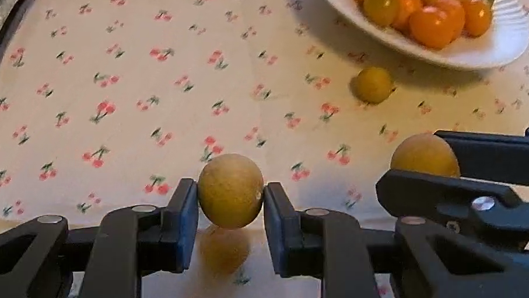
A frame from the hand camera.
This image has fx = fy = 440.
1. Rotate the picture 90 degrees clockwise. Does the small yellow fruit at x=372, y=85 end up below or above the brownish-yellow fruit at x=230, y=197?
below
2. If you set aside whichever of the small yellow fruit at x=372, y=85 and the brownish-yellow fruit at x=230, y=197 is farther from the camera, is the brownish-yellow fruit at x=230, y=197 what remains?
yes
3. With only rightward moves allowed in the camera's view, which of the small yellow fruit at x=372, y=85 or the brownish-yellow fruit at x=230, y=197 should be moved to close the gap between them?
the brownish-yellow fruit
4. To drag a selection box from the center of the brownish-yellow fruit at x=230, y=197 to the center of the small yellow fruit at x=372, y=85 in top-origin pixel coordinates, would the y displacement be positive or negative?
negative
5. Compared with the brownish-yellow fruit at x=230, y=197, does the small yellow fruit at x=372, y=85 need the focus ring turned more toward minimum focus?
no
